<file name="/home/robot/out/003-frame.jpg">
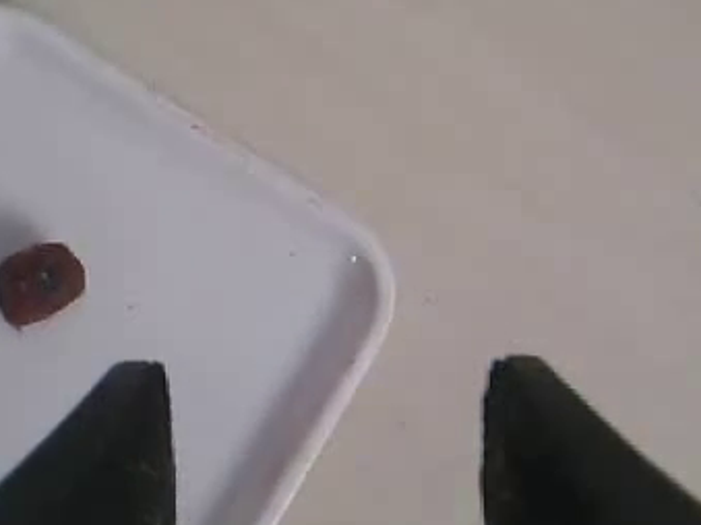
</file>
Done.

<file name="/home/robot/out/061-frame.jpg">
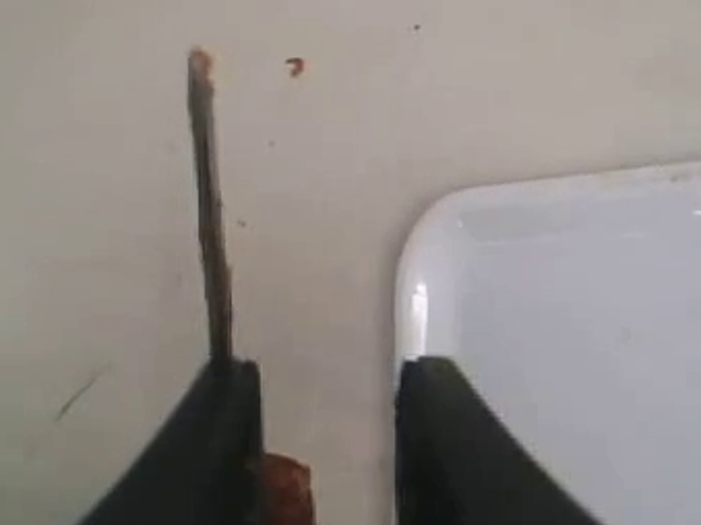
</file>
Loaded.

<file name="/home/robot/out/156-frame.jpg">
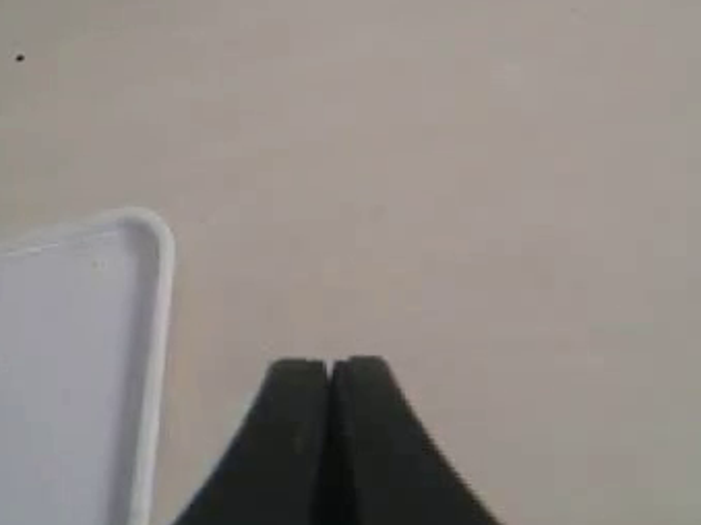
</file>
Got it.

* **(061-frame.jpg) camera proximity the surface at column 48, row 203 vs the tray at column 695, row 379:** The tray at column 695, row 379
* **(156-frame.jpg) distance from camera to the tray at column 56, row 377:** 0.410 m
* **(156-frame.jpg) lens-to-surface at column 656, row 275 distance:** 0.366 m
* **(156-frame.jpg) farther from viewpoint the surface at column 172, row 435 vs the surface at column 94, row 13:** The surface at column 94, row 13
